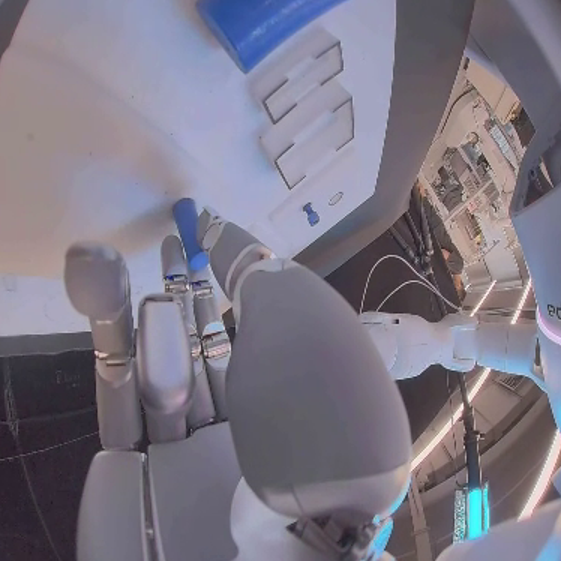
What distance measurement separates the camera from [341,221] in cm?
36.1

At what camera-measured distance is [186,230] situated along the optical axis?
0.393 feet

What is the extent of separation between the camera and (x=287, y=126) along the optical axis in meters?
0.12

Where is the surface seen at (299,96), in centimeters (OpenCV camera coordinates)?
(1.4, -9.1, 10.8)

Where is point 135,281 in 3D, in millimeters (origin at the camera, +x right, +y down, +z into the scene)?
(-145, -1, 170)

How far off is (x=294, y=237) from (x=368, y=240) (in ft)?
1.49

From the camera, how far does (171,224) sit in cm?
14.9

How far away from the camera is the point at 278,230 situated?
252 millimetres

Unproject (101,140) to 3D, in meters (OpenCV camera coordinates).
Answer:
(-0.089, -0.061, 0.069)

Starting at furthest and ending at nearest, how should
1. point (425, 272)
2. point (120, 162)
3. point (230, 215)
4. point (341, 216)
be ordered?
point (425, 272), point (341, 216), point (230, 215), point (120, 162)

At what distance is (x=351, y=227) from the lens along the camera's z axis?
426 mm

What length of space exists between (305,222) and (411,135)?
0.20 metres

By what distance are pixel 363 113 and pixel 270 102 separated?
0.369 ft

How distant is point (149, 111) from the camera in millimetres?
77

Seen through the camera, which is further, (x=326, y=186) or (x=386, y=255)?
(x=386, y=255)

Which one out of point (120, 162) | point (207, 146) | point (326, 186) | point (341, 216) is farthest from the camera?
point (341, 216)

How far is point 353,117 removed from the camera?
134 millimetres

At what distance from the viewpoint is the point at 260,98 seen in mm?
103

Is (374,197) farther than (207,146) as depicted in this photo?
Yes

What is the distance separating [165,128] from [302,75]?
0.267ft

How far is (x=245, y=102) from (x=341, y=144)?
8.6 centimetres

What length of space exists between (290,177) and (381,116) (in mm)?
127
